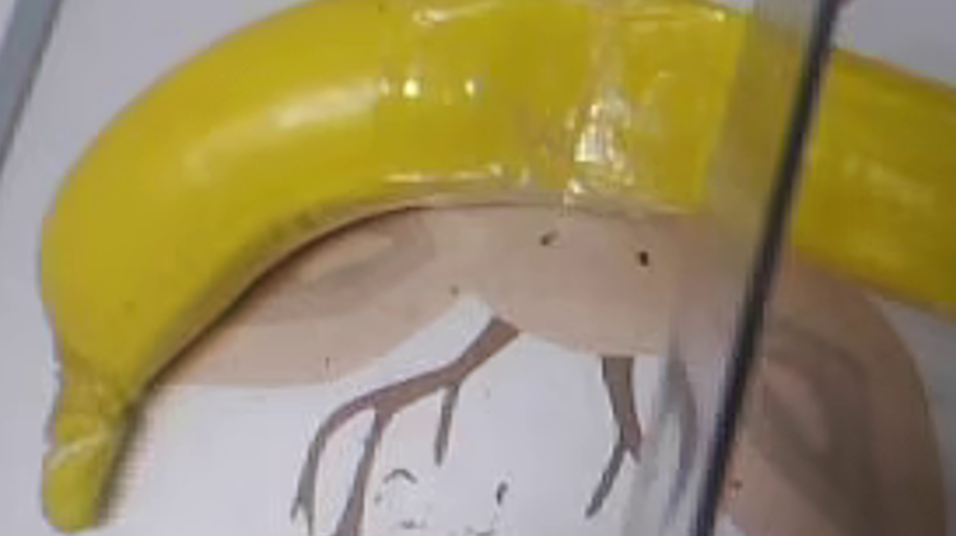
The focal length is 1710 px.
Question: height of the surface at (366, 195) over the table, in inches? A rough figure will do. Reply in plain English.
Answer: It's 1 in up.

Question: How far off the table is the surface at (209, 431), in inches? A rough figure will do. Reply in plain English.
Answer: Its height is 0 in.

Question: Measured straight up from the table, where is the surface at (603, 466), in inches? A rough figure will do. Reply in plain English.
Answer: Its height is 0 in.

